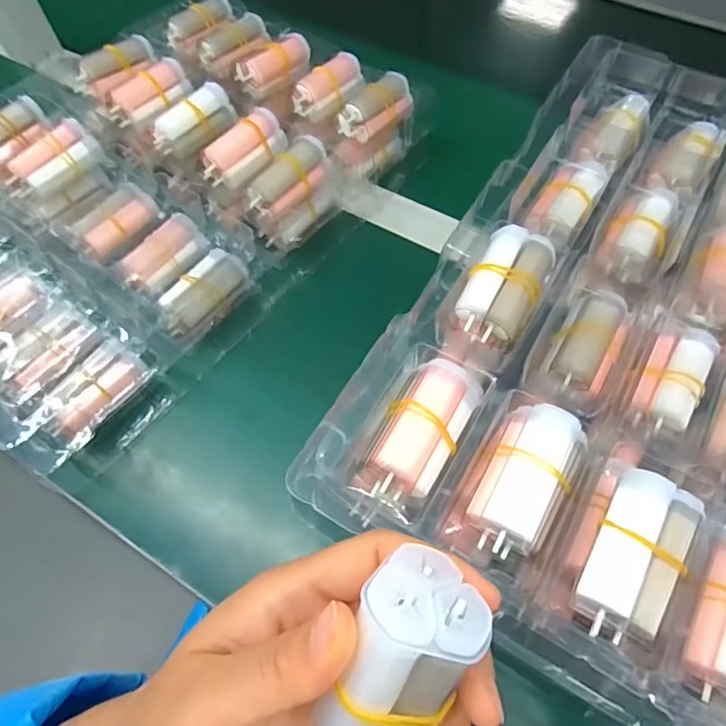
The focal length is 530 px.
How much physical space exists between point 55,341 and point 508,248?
0.287 metres

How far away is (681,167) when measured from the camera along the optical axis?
1.221 feet

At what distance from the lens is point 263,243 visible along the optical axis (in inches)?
16.08

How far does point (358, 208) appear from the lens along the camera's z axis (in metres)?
0.431

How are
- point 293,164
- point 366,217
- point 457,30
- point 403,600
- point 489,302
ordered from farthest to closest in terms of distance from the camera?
point 457,30 > point 366,217 > point 293,164 > point 489,302 > point 403,600

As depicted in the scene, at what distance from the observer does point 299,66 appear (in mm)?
457

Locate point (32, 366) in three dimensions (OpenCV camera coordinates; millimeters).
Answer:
(-207, 2, 333)

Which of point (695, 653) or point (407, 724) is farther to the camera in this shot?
point (695, 653)

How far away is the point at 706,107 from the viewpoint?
38.0 centimetres

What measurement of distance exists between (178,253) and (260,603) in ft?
0.948

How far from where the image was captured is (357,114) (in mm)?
407

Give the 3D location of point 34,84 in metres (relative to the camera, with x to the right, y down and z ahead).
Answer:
(-0.273, -0.232, 0.444)

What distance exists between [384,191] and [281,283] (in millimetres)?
124

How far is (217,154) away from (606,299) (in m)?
0.288

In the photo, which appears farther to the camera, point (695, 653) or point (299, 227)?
point (299, 227)

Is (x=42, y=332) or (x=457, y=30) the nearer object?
(x=42, y=332)

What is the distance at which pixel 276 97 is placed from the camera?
0.455 metres

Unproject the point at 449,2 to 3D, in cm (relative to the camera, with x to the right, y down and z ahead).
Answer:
(19.3, -80.6, 117.7)

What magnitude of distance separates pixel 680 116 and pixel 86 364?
1.478ft

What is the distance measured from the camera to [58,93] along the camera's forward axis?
1.497 ft

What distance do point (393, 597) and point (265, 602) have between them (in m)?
0.051

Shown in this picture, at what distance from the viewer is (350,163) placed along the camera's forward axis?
1.419 feet

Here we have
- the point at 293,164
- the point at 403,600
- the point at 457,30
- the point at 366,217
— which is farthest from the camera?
the point at 457,30
